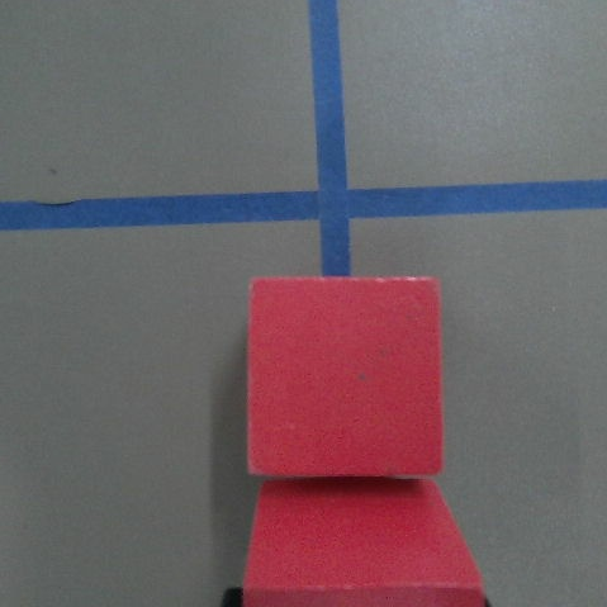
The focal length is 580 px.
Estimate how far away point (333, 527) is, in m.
0.141
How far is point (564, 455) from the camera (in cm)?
19.6
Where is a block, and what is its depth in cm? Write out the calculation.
Pixel: (345, 403)
Opposite edges: (345, 278), (345, 474)
Apparent size = 474 − 278 = 196 px
Physical size ≈ 5.1 cm
Distance from the camera = focal length × physical size ÷ apparent size = 580 × 5.1 ÷ 196 = 15.1 cm
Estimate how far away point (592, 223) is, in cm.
20.0
